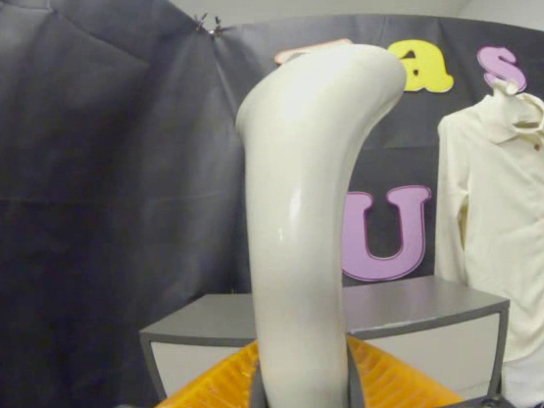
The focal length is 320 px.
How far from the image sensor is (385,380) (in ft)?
0.31

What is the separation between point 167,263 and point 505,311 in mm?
639

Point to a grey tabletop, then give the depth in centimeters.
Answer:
[428, 306], 40.9 centimeters

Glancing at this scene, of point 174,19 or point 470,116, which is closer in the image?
point 470,116

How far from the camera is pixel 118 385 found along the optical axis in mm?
478

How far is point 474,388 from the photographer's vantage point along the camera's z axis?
325mm

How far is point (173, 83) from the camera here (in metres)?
0.79

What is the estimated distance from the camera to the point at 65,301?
449 mm

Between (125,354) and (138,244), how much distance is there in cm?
26.2

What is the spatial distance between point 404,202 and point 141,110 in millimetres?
732

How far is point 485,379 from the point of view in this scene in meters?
0.32

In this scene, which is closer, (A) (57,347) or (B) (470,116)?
(A) (57,347)

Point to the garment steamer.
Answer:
(301, 247)

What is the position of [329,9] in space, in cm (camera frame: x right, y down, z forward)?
(41.0, -178.2, 208.8)

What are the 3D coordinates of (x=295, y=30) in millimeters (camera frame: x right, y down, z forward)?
(66, -700, 981)

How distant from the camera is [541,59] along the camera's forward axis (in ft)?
2.69

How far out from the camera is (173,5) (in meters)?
0.75

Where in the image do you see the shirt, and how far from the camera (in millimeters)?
(528,228), 470 millimeters

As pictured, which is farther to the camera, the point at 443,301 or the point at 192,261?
the point at 192,261

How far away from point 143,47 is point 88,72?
0.21 metres
